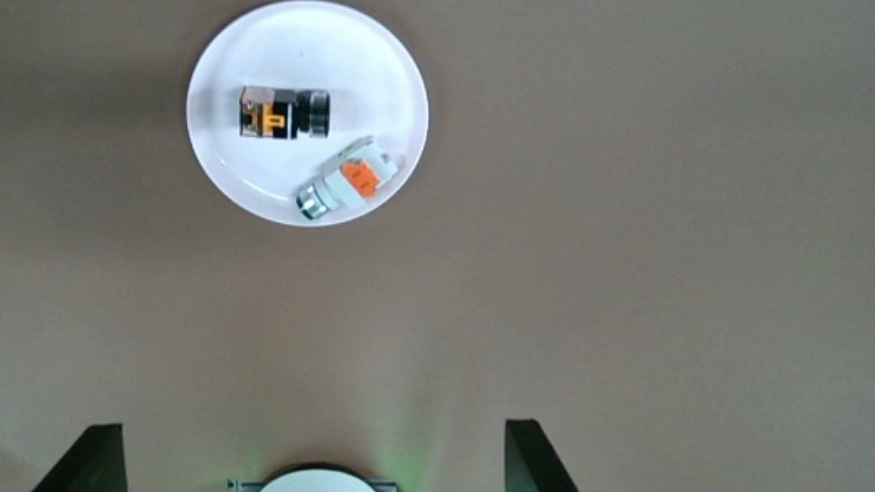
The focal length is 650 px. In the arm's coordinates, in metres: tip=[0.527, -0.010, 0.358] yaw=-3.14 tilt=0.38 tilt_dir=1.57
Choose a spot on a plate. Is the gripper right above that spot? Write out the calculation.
Plate: at (291, 44)
Where the gripper would land: (336, 47)
Error right in the picture: about -0.033 m
Error up in the picture: about 0.003 m
Picture right, in the arm's axes = (cos(yaw), sin(yaw)) = (cos(-3.14), sin(-3.14)) = (-1.000, -0.002)
Picture up, in the arm's axes = (-sin(yaw), cos(yaw)) = (0.002, -1.000)
Move = error right * picture right + error up * picture up = -0.033 * (-1.000, -0.002) + 0.003 * (0.002, -1.000) = (0.033, -0.003) m
Goal = tip + move = (0.527, -0.010) + (0.033, -0.003) = (0.560, -0.013) m
Distance to move = sqrt(0.033^2 + (-0.003)^2) = 0.033 m
Lined up (within 0.02 m)? 0.033 >= 0.02, so no
